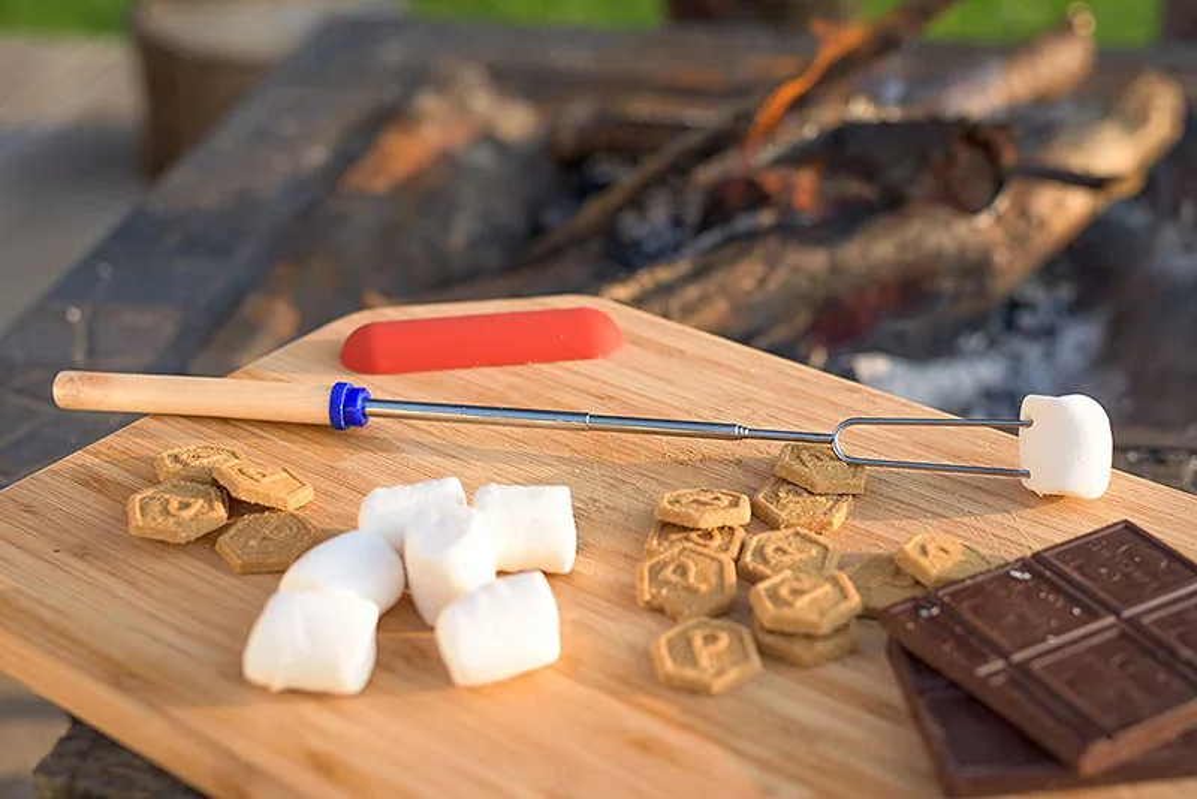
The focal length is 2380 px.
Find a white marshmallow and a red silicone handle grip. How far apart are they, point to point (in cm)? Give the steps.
White marshmallow: pixel (313, 644), depth ≈ 59.2 cm
Red silicone handle grip: pixel (479, 340), depth ≈ 74.8 cm
Difference in the image plane ≈ 8.6 cm
Depth difference = 74.8 - 59.2 = 15.6 cm
Straight-line distance = √(difference in the image plane² + depth difference²) = √(8.6² + 15.6²) = 17.8 cm
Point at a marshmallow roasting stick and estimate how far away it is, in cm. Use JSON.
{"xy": [271, 401], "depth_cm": 70.6}
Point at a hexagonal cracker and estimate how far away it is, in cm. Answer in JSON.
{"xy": [705, 656], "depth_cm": 60.4}
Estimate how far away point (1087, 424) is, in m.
0.663
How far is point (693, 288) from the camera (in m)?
0.890
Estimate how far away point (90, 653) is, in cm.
61.3
